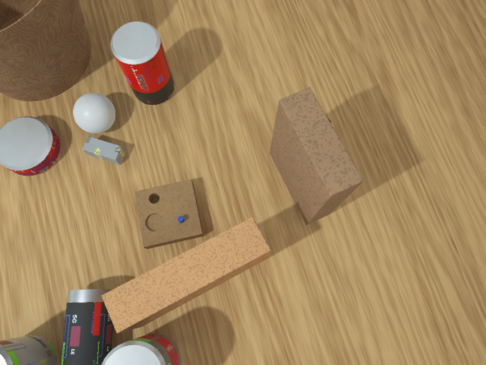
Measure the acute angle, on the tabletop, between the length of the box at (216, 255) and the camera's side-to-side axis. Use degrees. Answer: approx. 28°
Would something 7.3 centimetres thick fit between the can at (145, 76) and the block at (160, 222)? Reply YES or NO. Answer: YES
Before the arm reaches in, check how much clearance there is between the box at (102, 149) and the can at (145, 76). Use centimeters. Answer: approx. 8.3 centimetres
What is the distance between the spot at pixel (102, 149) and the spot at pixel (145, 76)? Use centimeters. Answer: approx. 12.7 centimetres
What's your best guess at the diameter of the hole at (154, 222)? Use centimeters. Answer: approx. 2.6 centimetres
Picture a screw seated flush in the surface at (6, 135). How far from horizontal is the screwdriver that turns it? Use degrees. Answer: approx. 90°
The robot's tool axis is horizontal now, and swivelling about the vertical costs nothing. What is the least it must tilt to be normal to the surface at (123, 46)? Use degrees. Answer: approx. 90°
